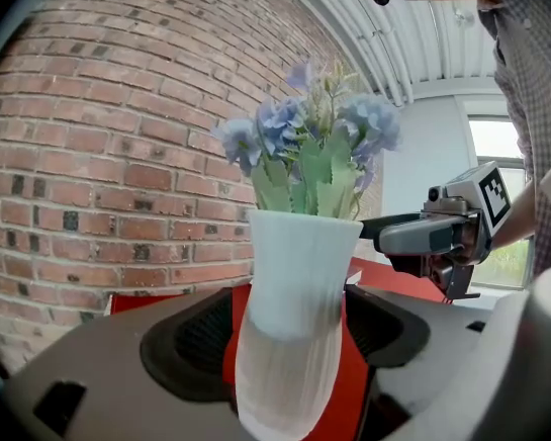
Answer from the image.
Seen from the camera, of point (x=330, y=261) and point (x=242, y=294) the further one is point (x=242, y=294).
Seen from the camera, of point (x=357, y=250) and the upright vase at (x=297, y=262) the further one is point (x=357, y=250).
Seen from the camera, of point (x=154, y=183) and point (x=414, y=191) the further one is point (x=414, y=191).
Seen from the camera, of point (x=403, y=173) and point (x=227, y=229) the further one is point (x=403, y=173).
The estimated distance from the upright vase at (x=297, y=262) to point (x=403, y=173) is 83.0 inches.
